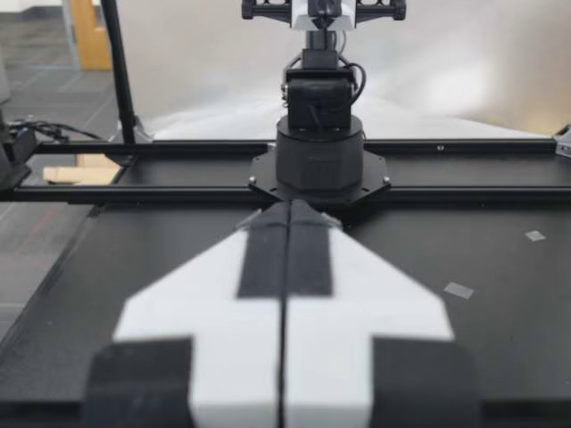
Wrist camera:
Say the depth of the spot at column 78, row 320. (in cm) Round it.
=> 60
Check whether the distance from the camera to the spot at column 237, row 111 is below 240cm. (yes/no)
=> Yes
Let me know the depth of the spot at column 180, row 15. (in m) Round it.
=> 0.96
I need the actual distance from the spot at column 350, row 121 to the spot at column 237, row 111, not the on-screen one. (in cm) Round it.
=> 40
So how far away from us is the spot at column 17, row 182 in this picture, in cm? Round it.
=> 87
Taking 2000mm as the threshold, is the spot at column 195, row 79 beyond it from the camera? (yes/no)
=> No
